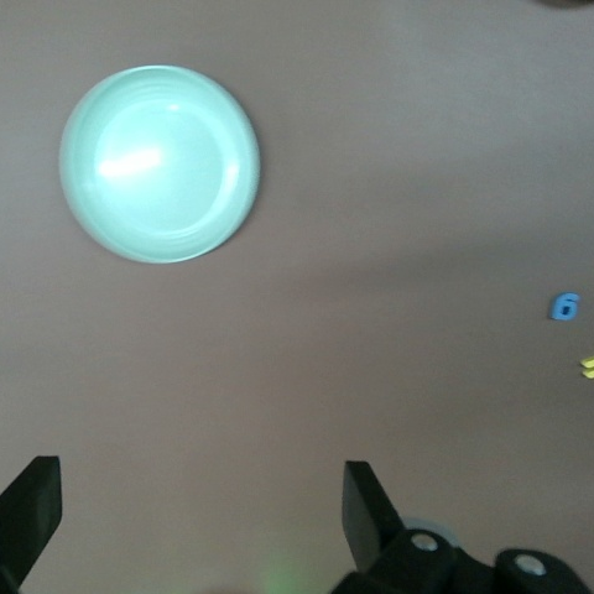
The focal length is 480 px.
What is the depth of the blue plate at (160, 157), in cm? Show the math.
True span ≈ 20.8 cm
Opposite edges: (60, 163), (259, 163)
Span in pixels = 259 - 60 = 199 px
Distance from the camera = focal length · true span / span in pixels = 480 · 20.8 / 199 = 50.2 cm
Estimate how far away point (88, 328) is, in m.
0.573
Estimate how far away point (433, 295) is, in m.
0.563
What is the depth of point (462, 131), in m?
0.516
